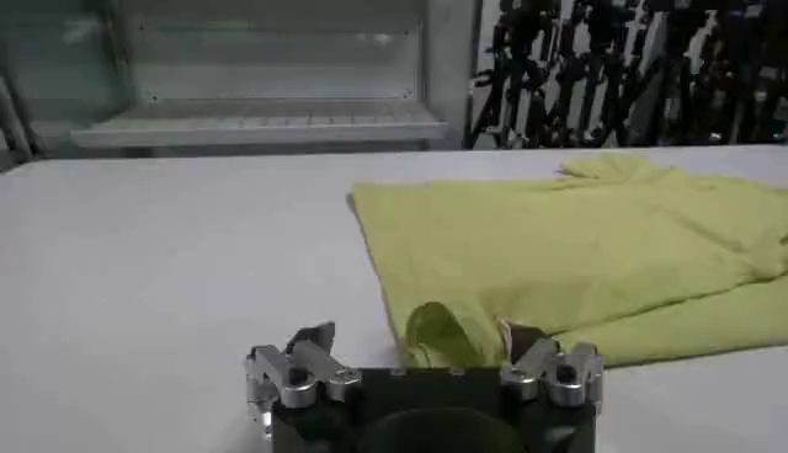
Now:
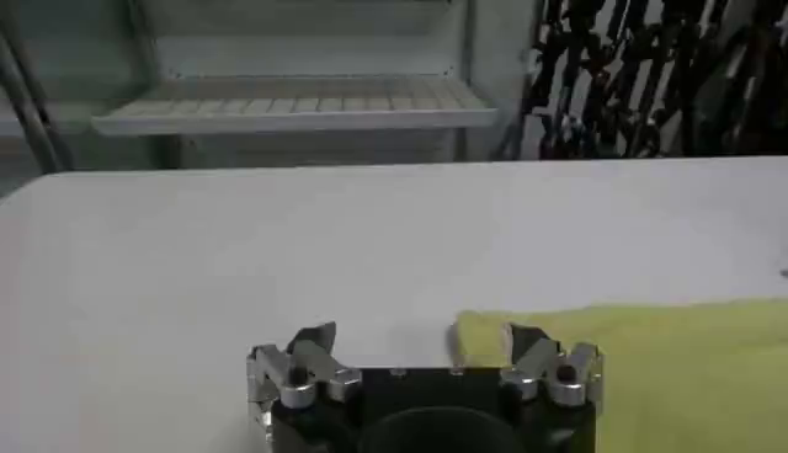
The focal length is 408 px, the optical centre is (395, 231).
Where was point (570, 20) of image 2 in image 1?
[511, 48]
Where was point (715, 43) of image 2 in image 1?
[638, 71]
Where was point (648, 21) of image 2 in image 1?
[578, 50]
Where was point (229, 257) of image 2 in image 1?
[201, 211]
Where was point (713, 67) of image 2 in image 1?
[639, 91]
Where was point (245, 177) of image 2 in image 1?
[216, 163]
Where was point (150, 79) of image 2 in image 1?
[127, 100]
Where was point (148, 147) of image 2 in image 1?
hidden
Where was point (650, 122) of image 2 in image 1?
[590, 138]
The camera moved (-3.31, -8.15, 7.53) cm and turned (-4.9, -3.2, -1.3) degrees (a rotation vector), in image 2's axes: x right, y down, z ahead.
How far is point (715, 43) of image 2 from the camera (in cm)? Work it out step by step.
In image 1: (638, 71)
Lens distortion: small
Without the rotation = (638, 71) rotated by (4.9, 3.2, 1.3) degrees = (685, 29)
Shift in x = 685 − 715 = -30 px
Pixels from centre = 685 − 395 = 290 px
Depth = (focal length × move right − pixels from centre × move ahead) / shift = (408 × (-3.31) − 290 × 7.53) / (-30) = (-1350.48 − 2183.7) / (-30) = -3534.18 / (-30) = 117.8 cm
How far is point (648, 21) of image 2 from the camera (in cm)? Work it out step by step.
In image 1: (578, 50)
Lens distortion: small
Without the rotation = (578, 50) rotated by (4.9, 3.2, 1.3) degrees = (620, 5)
Shift in x = 620 − 648 = -28 px
Pixels from centre = 620 − 395 = 225 px
Depth = (focal length × move right − pixels from centre × move ahead) / shift = (408 × (-3.31) − 225 × 7.53) / (-28) = (-1350.48 − 1694.25) / (-28) = -3044.73 / (-28) = 108.7 cm
